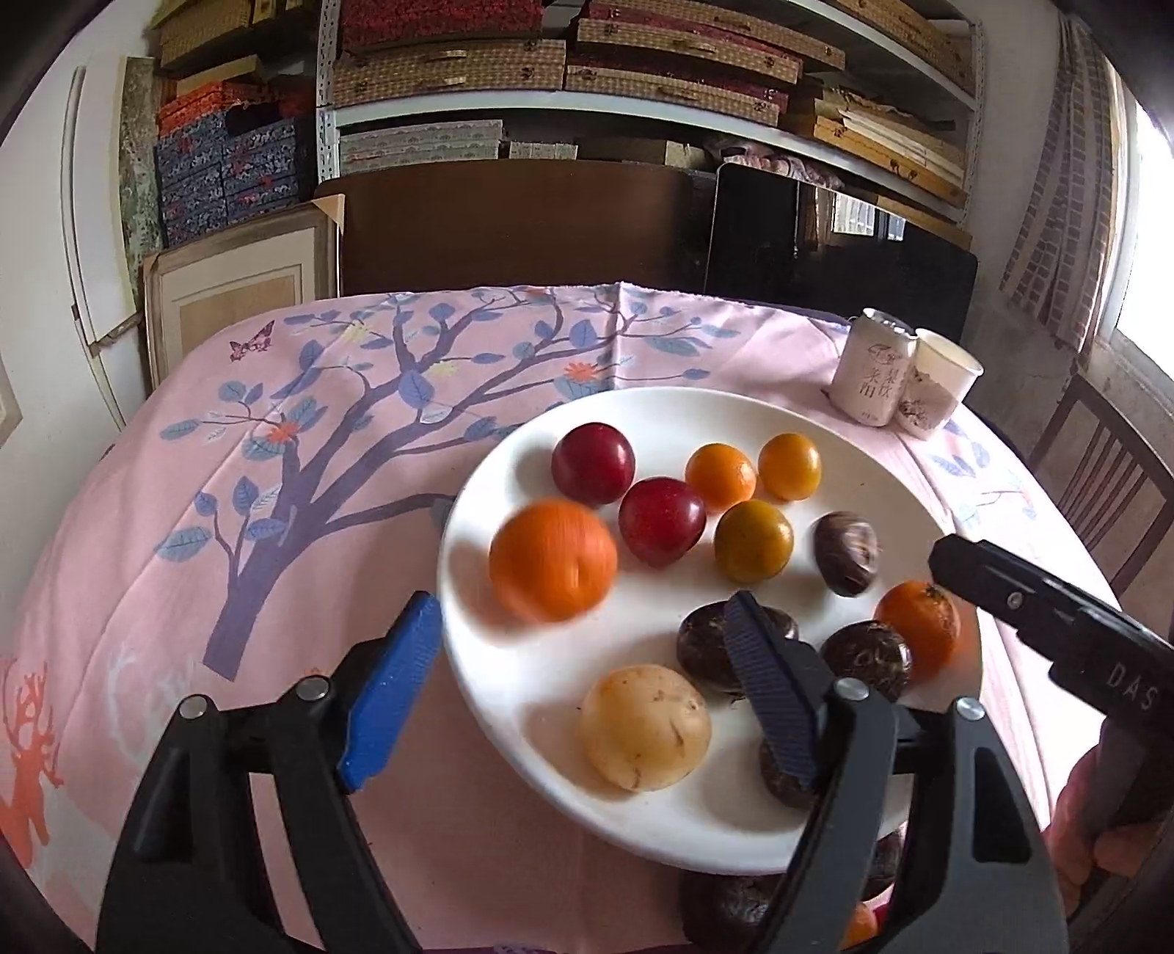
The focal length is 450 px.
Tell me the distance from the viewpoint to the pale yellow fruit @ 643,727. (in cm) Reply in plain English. In camera coordinates, the pale yellow fruit @ 643,727 has a depth of 11.4 centimeters.
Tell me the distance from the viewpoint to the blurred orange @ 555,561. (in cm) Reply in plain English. In camera coordinates, the blurred orange @ 555,561 has a depth of 15.2 centimeters.
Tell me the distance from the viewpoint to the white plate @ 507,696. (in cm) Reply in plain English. In camera coordinates, the white plate @ 507,696 has a depth of 13.1 centimeters.
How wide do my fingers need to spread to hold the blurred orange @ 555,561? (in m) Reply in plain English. The breadth of the blurred orange @ 555,561 is about 0.047 meters.
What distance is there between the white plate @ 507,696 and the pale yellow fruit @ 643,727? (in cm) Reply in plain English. Between the white plate @ 507,696 and the pale yellow fruit @ 643,727, the distance is 4.5 centimeters.
